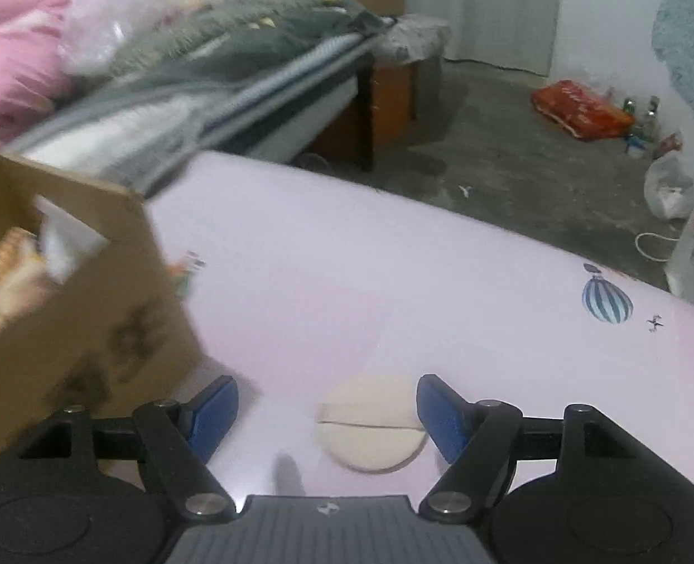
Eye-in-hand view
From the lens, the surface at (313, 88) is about 0.715 m away.
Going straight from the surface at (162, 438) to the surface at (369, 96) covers 1.156 m.
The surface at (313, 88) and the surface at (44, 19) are 0.503 m apart.
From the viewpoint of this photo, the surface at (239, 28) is 0.543 m away.
